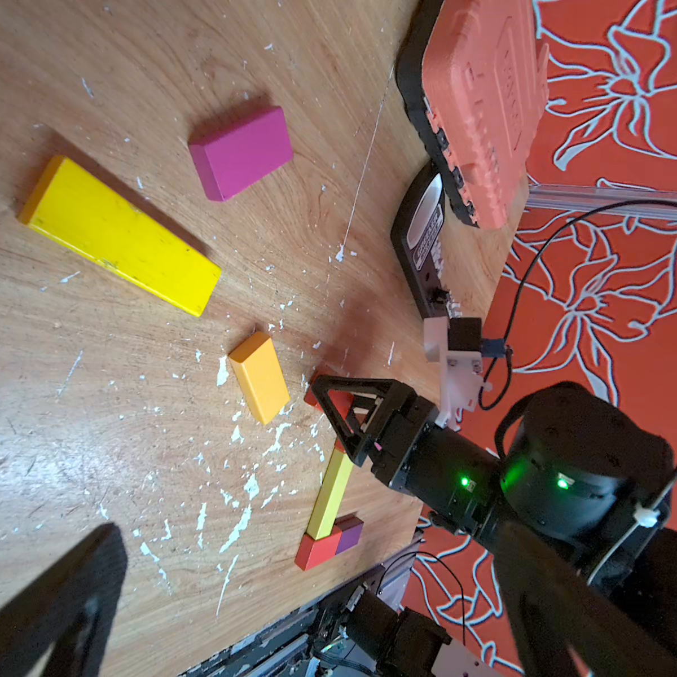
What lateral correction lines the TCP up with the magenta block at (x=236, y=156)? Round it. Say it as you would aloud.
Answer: Four centimetres to the left.
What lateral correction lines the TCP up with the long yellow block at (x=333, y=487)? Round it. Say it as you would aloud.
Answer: Three centimetres to the right.
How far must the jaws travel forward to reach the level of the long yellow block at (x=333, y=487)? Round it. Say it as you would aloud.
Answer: Twenty-two centimetres.
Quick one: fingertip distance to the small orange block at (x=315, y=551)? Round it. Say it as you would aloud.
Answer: Thirty-five centimetres.
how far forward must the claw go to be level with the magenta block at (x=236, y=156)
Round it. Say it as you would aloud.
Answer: Sixteen centimetres.
